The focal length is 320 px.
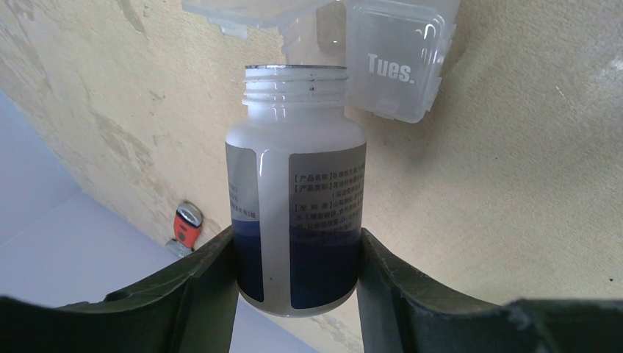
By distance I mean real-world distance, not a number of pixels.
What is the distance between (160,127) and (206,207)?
0.11m

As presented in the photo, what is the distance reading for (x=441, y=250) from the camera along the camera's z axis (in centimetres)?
19.4

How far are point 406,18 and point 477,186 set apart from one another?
0.09m

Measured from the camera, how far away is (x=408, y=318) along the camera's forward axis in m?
0.07

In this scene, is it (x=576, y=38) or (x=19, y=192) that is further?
(x=19, y=192)

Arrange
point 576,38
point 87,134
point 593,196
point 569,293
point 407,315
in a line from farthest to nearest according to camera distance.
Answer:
point 87,134 > point 569,293 > point 593,196 > point 576,38 > point 407,315

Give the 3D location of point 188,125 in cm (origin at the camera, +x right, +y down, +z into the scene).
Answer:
(-9.8, -4.1, 24.3)

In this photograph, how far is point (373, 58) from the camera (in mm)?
110

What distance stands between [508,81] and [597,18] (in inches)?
1.05

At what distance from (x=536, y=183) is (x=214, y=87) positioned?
0.577ft

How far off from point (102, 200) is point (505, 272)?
70.1cm

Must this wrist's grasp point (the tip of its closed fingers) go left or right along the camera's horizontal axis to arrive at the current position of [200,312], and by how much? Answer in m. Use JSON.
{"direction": "left", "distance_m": 0.024}

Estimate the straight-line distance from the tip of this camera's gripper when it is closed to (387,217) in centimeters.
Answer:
7.2

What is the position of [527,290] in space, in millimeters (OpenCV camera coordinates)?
(121, 64, 179)

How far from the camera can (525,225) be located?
0.15m

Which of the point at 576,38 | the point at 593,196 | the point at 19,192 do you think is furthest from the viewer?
the point at 19,192

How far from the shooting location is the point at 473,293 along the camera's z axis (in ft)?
0.68

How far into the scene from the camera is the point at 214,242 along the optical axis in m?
0.12

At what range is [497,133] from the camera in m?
0.12

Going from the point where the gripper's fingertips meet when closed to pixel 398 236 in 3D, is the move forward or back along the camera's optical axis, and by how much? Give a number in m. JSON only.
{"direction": "forward", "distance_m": 0.058}

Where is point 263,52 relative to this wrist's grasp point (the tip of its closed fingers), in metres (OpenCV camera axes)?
(-0.018, -0.086, 0.008)

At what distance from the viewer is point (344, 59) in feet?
0.44

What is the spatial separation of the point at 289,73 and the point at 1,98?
0.58 meters

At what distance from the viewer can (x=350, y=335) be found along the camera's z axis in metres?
0.41

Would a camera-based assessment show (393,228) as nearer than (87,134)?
Yes

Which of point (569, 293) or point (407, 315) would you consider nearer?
point (407, 315)

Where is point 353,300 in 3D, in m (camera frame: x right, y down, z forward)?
(0.038, 0.124, 0.323)
